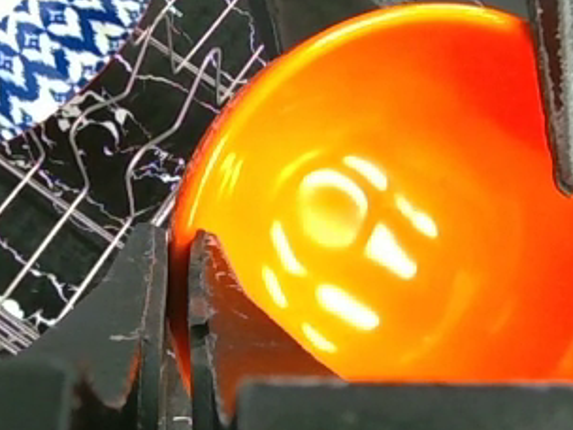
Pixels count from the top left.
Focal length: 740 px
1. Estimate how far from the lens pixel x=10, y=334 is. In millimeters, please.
Approximately 383 millimeters
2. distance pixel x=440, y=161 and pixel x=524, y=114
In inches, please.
Approximately 0.8 inches
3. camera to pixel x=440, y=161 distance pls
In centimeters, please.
Approximately 17.9 centimeters
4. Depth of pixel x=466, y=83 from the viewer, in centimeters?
Approximately 16.5 centimeters
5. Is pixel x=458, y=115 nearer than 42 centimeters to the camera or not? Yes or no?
Yes
